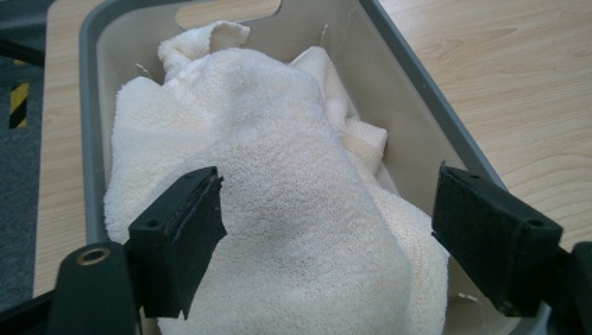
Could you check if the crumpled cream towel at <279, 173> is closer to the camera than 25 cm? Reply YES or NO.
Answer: YES
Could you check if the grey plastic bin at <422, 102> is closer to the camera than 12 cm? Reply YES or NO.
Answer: NO
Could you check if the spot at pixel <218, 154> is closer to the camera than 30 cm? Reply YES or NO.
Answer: YES
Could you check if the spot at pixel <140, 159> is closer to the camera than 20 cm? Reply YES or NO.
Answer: YES
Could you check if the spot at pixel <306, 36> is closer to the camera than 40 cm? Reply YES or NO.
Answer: YES
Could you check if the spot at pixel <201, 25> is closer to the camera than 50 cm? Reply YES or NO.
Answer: YES
